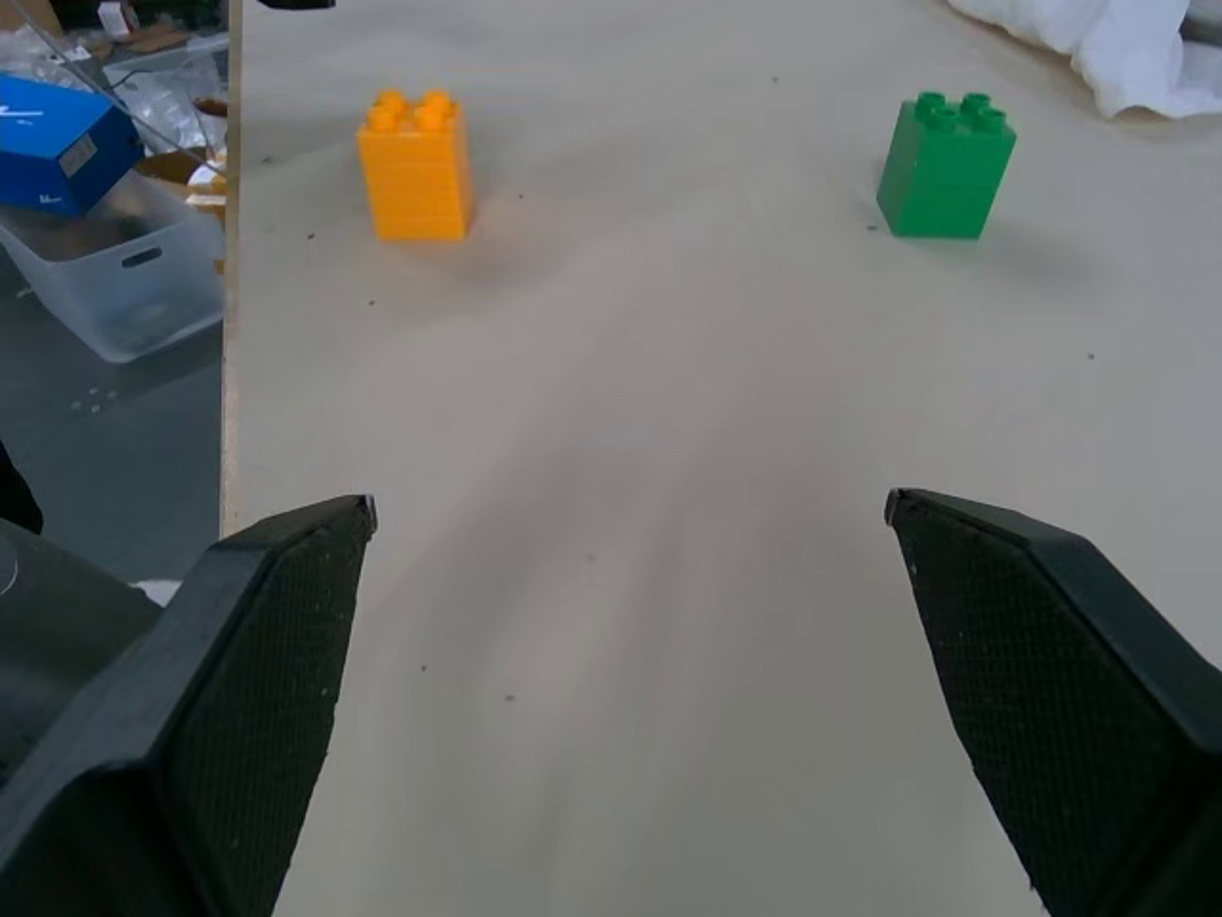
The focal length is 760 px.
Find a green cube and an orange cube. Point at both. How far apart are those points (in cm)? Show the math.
Green cube: pixel (944, 165), depth ≈ 25.5 cm
Orange cube: pixel (417, 169), depth ≈ 25.0 cm
Gap in the image plane ≈ 17.9 cm
Depth gap = 25.5 - 25.0 = 0.5 cm
Distance = √(gap in the image plane² + depth gap²) = √(17.9² + 0.5²) = 17.9 cm
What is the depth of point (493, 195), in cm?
29.3
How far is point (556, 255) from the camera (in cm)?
26.2
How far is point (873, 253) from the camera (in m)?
0.262
